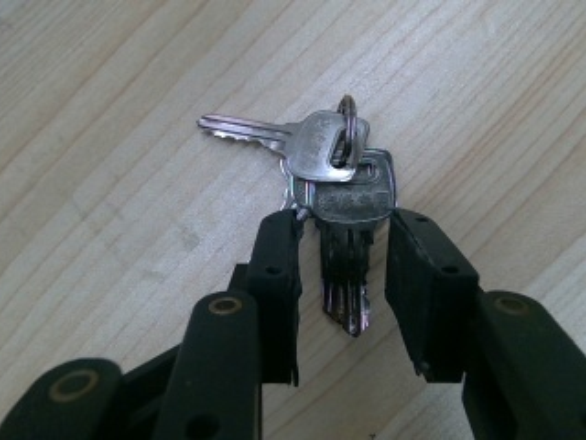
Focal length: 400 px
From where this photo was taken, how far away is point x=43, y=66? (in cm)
13cm.
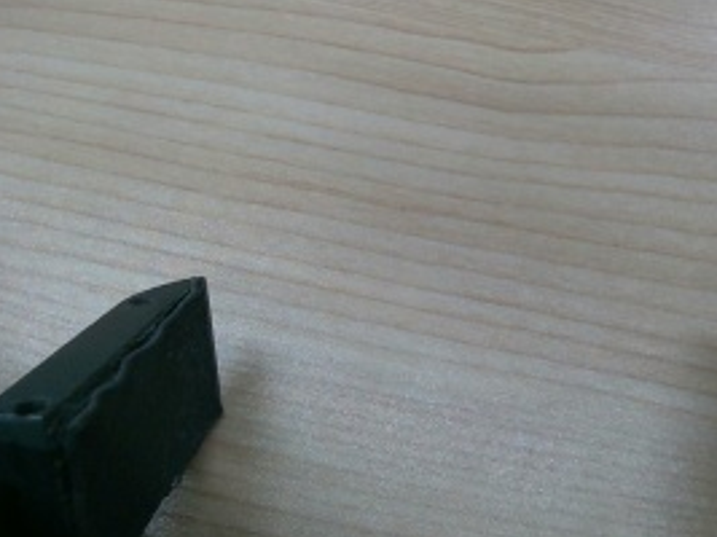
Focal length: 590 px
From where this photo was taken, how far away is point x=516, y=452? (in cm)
9cm.
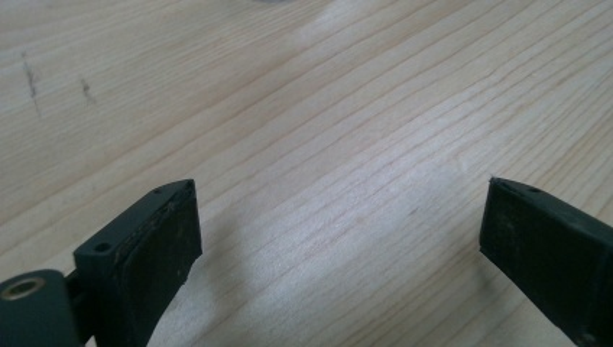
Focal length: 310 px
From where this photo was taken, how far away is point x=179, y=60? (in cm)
14cm.
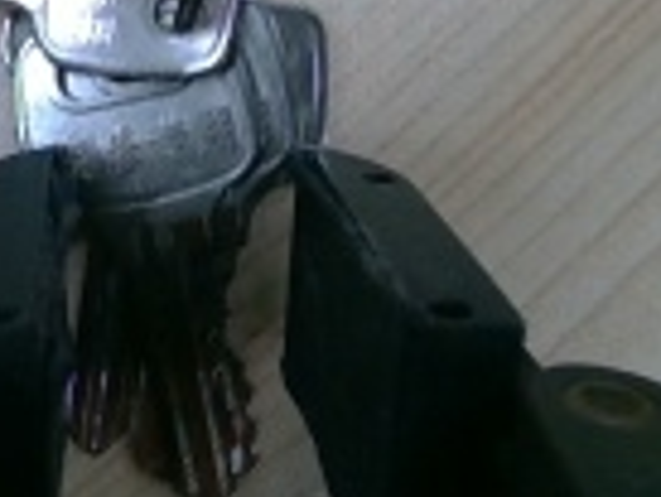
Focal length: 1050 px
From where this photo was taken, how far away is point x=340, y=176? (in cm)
9cm.
